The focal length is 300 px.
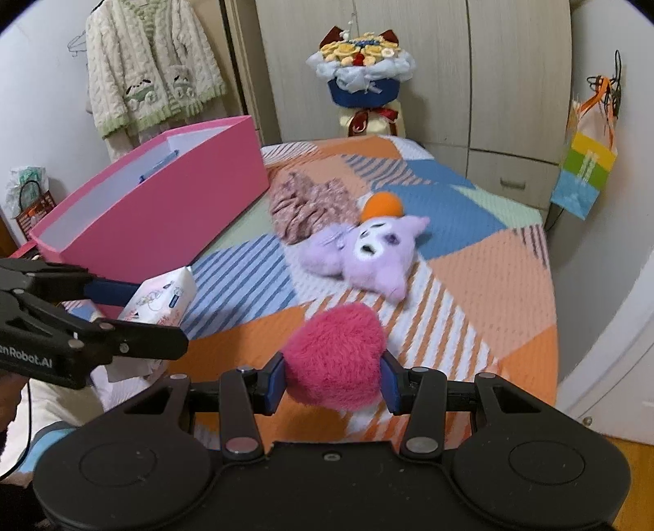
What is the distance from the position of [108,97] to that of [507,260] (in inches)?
46.61

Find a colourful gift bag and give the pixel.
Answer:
[585, 172]

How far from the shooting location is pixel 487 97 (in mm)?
726

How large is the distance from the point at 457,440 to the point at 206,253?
30.6cm

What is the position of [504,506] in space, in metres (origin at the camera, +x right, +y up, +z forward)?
(0.030, -0.037, 0.036)

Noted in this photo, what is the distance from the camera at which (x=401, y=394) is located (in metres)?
0.095

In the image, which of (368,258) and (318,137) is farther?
(318,137)

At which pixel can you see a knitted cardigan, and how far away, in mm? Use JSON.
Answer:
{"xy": [151, 70], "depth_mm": 743}

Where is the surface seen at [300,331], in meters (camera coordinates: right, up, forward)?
(-0.014, -0.020, 0.143)

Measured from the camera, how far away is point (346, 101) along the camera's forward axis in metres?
0.691

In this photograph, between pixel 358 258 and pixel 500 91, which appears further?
pixel 500 91

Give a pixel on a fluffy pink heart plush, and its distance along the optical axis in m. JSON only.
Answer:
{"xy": [335, 360], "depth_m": 0.127}

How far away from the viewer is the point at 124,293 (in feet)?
0.608

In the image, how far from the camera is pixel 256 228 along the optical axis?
1.150 ft

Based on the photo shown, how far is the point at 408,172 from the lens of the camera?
0.443 metres

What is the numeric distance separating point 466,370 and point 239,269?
229 millimetres

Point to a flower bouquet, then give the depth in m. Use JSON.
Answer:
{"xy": [360, 82], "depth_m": 0.615}

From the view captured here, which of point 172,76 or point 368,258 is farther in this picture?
point 172,76

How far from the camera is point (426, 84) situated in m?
0.774

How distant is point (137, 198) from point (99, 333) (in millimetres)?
172

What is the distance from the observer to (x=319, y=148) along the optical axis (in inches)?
20.63
